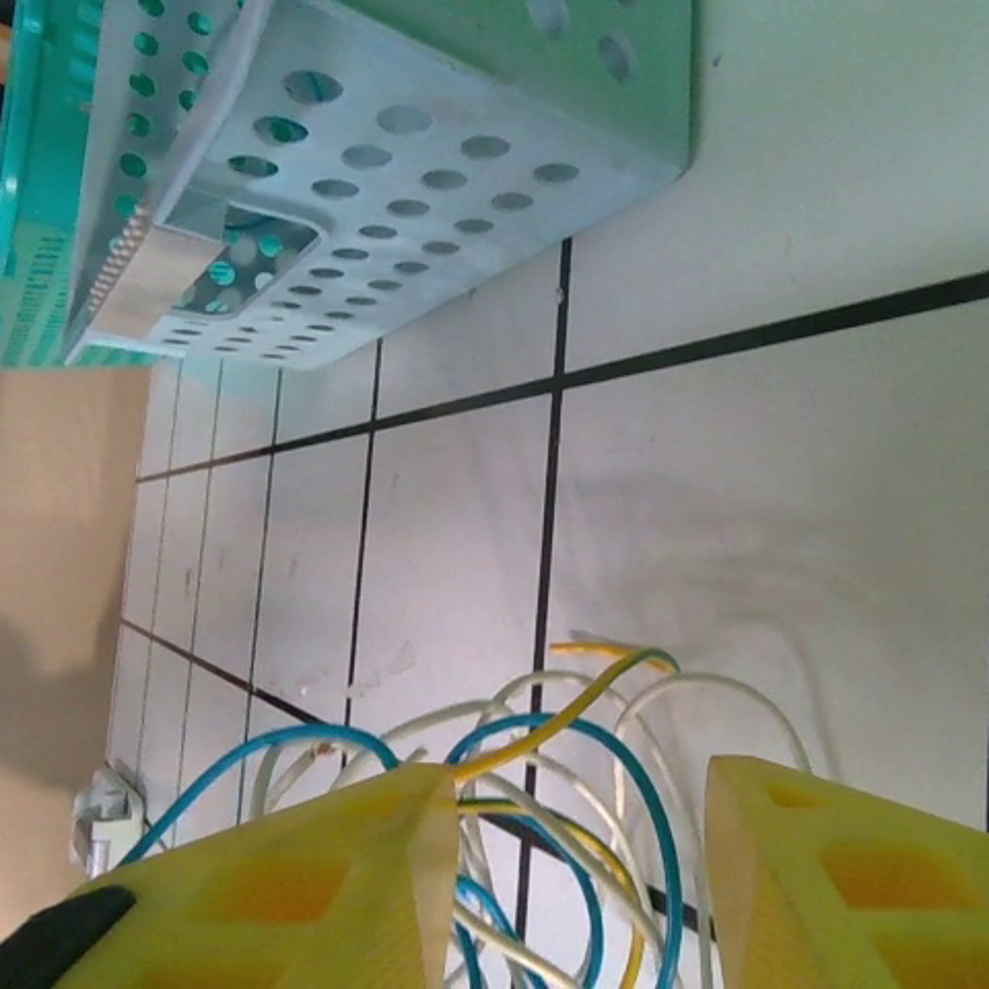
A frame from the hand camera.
If the end effector travels 480 millimetres straight along where it's pointed, does it stop short of the teal basket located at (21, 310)? Answer: No.
What direction, left or right, puts the gripper in line with the teal basket? Reply in plain English. Answer: From what I can see, left.
